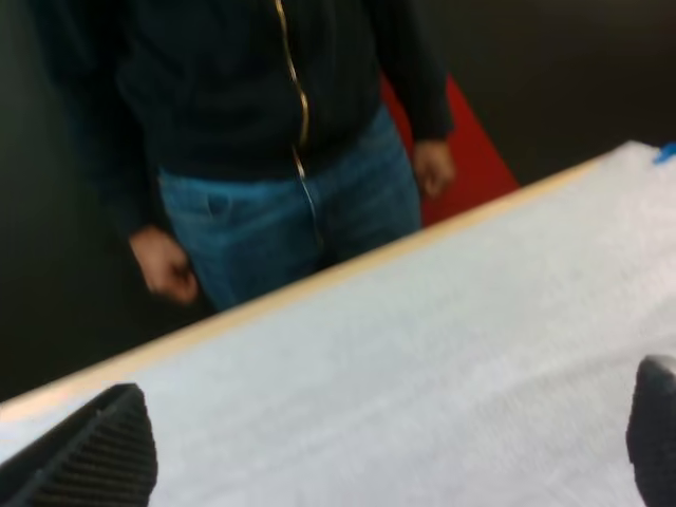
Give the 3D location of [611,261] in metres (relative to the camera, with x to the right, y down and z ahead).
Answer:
(0.282, -0.003, 0.699)

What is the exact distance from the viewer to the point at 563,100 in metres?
1.234

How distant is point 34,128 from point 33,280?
0.243 m

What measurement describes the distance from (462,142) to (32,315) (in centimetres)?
79.4

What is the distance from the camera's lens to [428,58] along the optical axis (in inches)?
35.62

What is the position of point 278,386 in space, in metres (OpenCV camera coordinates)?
(-0.074, 0.125, 0.660)

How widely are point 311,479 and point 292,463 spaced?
1.09 inches

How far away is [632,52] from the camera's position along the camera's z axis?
4.104 ft

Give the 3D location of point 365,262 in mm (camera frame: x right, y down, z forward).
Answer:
(21, -3, 830)

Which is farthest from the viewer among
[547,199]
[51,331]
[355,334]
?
[51,331]

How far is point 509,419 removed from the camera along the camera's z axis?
0.545 m

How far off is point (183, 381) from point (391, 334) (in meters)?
0.234

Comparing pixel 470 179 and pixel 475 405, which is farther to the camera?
pixel 470 179

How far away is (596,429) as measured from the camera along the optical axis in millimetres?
515

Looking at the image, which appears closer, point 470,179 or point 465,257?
point 465,257

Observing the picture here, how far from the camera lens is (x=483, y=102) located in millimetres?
1164

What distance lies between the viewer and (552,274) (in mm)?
706

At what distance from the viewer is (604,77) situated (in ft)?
4.099

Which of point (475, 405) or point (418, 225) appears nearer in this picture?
point (475, 405)

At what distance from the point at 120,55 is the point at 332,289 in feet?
1.264

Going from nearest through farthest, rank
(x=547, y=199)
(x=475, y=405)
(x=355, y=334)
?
(x=475, y=405), (x=355, y=334), (x=547, y=199)

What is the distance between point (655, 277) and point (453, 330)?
8.26 inches

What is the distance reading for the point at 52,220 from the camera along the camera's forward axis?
1.011 m
